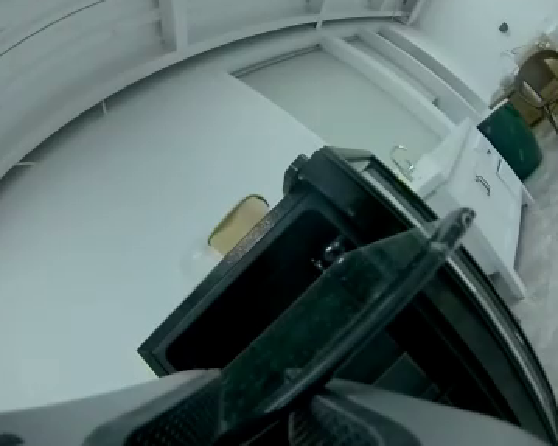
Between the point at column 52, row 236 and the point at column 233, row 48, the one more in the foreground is the point at column 52, row 236.
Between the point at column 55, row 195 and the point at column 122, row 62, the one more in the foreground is the point at column 55, row 195.
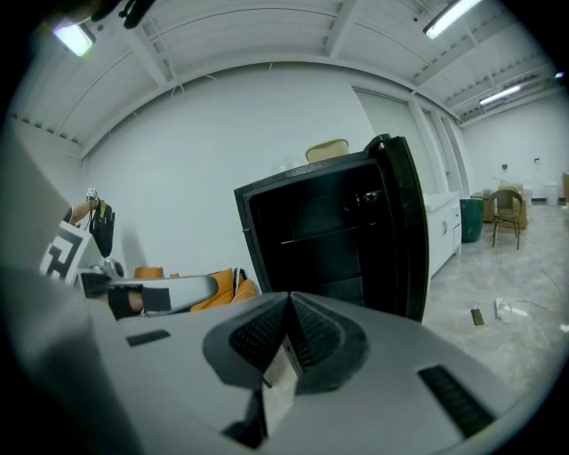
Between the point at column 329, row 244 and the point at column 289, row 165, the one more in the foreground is the point at column 329, row 244.
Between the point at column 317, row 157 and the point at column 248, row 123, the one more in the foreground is the point at column 317, row 157.
